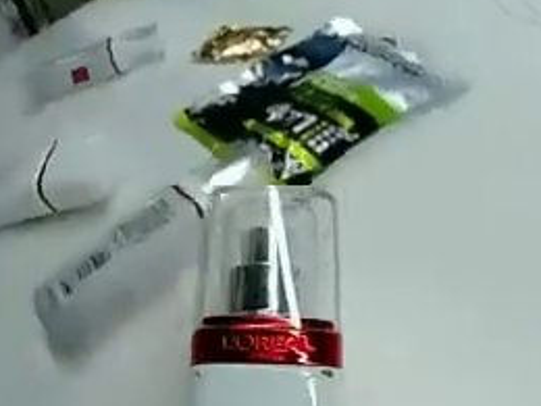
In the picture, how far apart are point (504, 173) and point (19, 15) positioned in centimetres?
175.0

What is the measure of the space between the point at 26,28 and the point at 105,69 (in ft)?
4.881

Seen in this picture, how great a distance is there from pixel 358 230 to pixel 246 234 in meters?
0.103

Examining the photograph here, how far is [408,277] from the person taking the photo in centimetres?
18.2

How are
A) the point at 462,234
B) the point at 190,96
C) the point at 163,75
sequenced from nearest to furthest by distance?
the point at 462,234
the point at 190,96
the point at 163,75

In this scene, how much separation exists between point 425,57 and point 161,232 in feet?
0.759

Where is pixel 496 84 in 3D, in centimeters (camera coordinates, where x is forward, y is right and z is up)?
(27.5, 15.5, 9.1)

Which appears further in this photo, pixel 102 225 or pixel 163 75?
pixel 163 75

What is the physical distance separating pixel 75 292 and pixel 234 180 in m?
0.086

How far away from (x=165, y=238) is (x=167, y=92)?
16.6 centimetres

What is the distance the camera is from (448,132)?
0.242 metres

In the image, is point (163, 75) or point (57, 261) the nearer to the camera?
point (57, 261)

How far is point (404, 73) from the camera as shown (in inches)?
10.92

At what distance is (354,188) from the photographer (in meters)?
0.220

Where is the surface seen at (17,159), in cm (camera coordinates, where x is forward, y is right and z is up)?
(30.0, -19.2, 4.3)

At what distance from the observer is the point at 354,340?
0.544 feet

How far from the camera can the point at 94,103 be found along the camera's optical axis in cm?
32.6

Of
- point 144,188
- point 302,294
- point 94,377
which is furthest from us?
point 144,188

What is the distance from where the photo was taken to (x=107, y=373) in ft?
0.562

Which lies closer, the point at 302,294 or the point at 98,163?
the point at 302,294

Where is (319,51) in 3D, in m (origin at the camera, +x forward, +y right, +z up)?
(0.309, 0.035, 0.113)

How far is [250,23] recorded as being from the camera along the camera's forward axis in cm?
37.4

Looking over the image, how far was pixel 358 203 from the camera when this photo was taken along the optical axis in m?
0.213
